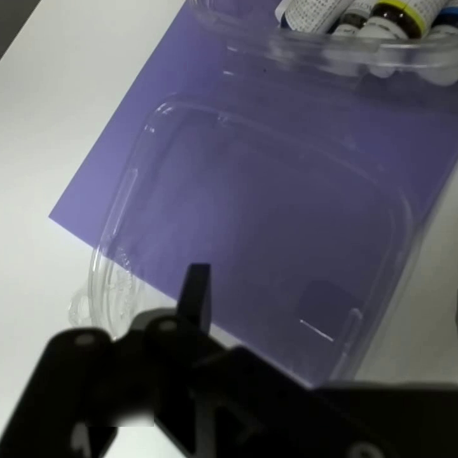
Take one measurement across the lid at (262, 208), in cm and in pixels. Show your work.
Real span ≈ 12.2 cm
Edges: (231, 334), (286, 114)
Span in pixels = √((286 - 231)² + (334 - 114)²) = 227 px
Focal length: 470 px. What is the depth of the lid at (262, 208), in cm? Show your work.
Distance = focal length × real span / span in pixels = 470 × 12.2 / 227 = 25.3 cm
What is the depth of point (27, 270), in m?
0.339
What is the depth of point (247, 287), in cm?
22.3
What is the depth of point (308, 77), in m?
0.259
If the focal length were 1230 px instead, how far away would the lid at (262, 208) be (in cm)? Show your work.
Distance = focal length × real span / span in pixels = 1230 × 12.2 / 227 = 66.1 cm
